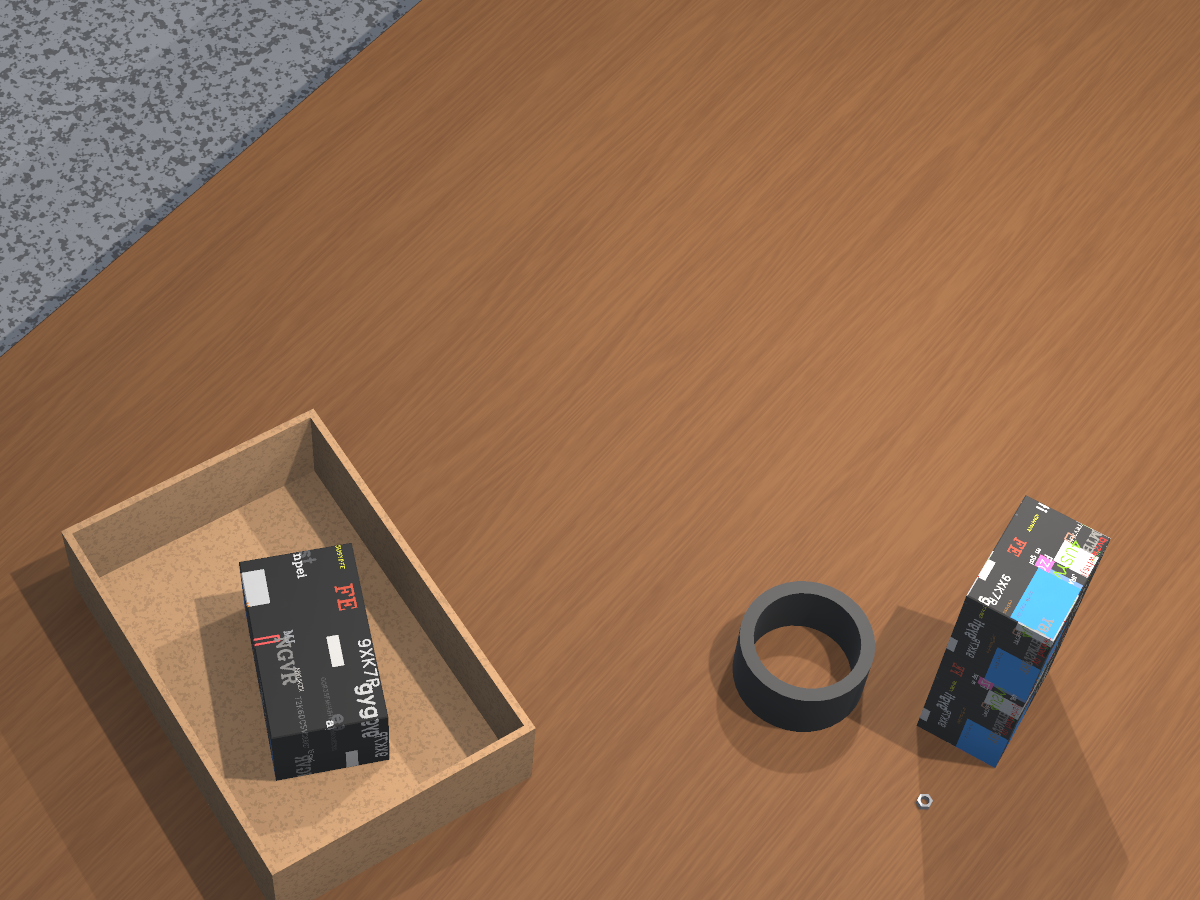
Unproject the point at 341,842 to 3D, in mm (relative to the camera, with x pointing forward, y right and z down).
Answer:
(1564, -168, 256)

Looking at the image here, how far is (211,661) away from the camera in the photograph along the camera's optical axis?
5.579 feet

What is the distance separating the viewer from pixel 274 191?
1.94 metres

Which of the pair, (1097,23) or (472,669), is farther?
(1097,23)

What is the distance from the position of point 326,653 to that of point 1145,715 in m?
0.59

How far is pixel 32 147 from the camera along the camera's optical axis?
3068mm

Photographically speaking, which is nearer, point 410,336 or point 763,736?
point 763,736

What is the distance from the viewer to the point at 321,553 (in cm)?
167.7

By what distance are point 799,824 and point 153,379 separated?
1.955 ft

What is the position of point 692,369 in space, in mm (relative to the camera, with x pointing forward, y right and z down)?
(1867, 72, -63)

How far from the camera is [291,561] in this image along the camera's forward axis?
1.67 m

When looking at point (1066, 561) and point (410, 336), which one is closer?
point (1066, 561)

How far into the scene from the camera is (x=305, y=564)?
1672mm

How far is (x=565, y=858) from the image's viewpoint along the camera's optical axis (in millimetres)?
1639

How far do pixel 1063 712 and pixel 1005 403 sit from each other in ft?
0.88

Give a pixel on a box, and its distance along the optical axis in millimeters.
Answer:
(315,661), 1631 millimeters

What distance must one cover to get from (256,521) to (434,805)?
0.922ft

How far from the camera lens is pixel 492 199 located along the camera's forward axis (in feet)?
6.38
